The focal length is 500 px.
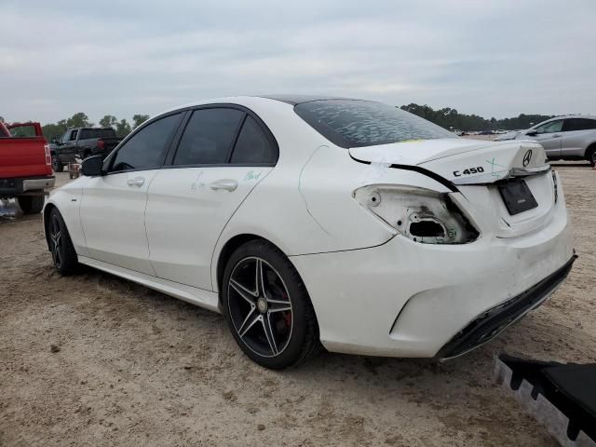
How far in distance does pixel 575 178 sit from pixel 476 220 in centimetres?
1143

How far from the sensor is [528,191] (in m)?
2.60

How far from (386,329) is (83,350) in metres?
2.04

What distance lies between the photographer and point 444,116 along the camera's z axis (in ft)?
262

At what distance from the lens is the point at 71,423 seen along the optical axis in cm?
241

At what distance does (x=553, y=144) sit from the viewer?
15.5 metres

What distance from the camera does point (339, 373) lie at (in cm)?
278

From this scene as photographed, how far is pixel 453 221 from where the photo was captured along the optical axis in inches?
85.5

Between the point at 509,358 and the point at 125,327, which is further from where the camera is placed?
the point at 125,327

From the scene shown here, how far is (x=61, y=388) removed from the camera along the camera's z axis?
8.94 feet

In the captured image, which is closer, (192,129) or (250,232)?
(250,232)

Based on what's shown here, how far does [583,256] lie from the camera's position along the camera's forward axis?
4.94m

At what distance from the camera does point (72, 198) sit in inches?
180

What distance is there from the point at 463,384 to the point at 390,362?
16.6 inches

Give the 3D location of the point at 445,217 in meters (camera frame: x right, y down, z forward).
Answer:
(0.64, -0.03, 2.17)

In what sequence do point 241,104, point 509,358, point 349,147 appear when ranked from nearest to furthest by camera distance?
point 509,358 → point 349,147 → point 241,104

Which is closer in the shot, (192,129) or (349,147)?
(349,147)

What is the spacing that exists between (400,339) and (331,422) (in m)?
0.53

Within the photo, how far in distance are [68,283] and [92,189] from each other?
102 centimetres

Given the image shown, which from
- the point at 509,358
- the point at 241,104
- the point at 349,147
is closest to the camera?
the point at 509,358

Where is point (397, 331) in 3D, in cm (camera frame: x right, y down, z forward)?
(44, 47, 220)

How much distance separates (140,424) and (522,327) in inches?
95.9

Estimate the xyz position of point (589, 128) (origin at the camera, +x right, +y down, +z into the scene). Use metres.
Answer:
(8.69, -2.82, 14.95)
